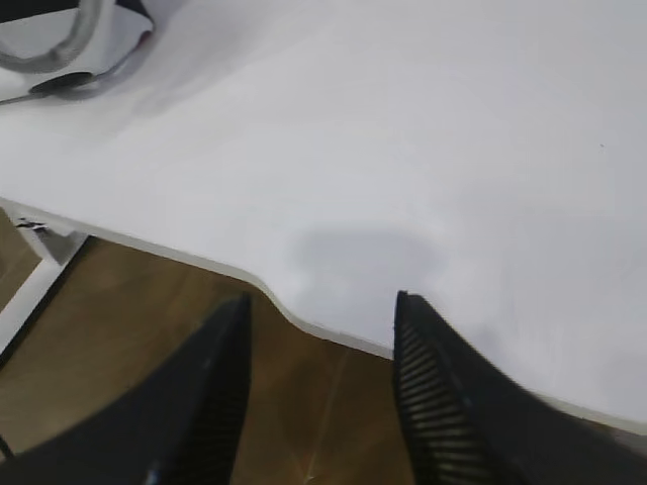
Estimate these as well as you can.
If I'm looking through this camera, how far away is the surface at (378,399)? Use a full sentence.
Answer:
The surface at (378,399) has a depth from the camera of 1.089 metres.
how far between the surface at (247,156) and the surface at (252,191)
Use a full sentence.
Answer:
Going straight from the surface at (247,156) to the surface at (252,191) covers 0.039 metres.
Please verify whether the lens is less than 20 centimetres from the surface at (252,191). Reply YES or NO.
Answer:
NO
